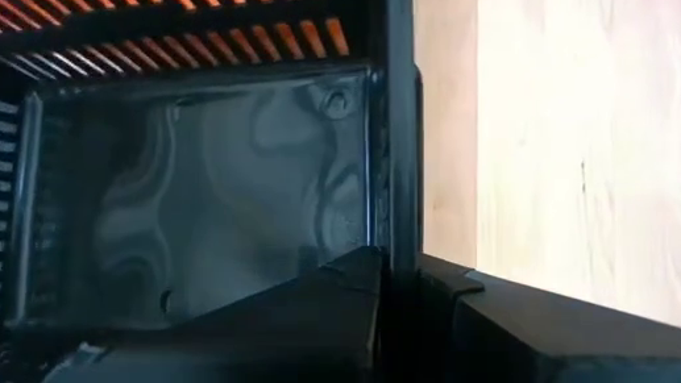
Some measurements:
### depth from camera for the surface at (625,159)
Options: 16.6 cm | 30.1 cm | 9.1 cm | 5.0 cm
30.1 cm

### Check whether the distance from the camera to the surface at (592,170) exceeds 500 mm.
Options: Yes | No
No

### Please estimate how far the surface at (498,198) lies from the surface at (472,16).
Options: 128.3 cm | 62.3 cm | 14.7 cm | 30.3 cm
14.7 cm

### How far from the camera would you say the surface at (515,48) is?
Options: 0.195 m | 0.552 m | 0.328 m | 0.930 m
0.328 m

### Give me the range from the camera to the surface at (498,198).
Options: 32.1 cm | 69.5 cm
32.1 cm

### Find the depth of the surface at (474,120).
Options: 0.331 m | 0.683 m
0.331 m

